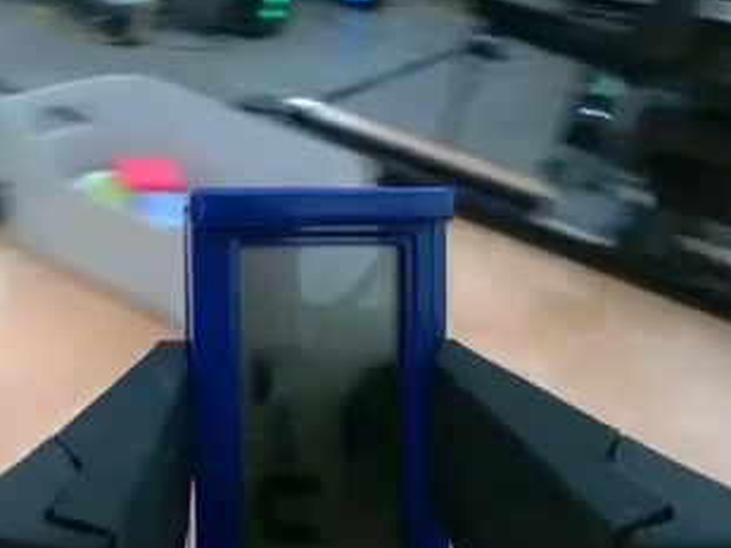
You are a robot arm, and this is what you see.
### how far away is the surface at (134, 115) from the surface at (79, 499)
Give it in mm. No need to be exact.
Best guess: 490 mm.

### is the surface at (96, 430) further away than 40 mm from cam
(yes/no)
Yes.

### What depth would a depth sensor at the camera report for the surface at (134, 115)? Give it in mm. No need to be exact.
514 mm from the camera.

